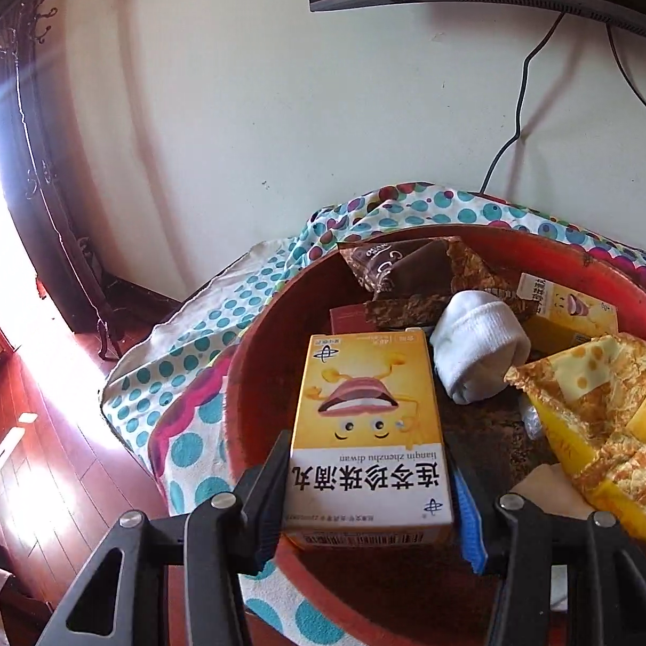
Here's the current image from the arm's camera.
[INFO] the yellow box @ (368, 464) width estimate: 5 centimetres
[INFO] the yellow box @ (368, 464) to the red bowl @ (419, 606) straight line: 8 centimetres
